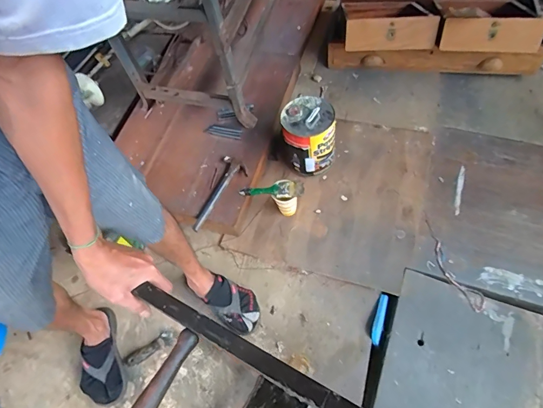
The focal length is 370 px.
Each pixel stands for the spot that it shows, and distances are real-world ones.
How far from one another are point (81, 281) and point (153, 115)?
0.65m

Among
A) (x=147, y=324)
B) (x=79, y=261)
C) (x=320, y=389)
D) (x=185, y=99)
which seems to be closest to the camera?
(x=320, y=389)

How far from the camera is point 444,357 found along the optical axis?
0.96 meters

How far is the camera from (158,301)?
0.50 meters

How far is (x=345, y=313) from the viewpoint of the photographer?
3.403 feet

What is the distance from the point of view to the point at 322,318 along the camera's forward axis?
103.9 centimetres

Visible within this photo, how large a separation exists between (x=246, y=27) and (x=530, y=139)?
1208 mm

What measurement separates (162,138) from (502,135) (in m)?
1.26

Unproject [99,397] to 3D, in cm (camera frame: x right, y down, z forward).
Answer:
(-44.8, 50.4, 96.9)

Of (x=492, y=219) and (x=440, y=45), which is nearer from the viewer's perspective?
(x=492, y=219)

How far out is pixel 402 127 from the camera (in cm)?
134.1

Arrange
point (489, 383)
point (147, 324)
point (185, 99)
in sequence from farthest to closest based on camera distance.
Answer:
point (185, 99) > point (147, 324) > point (489, 383)

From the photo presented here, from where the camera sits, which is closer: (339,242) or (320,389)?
(320,389)

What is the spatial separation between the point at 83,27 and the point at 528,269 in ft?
3.98

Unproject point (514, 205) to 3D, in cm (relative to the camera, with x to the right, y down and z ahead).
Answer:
(77.7, 0.5, 116.2)

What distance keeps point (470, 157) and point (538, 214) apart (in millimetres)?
273

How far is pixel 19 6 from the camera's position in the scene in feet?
0.93

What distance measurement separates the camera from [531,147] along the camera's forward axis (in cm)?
127.5

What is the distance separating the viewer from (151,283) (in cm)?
52.4

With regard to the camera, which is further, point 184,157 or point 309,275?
point 184,157

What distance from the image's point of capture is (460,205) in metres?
1.16

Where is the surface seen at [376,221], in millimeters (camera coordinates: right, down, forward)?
(327, 55, 1139)

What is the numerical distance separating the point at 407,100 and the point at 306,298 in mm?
814
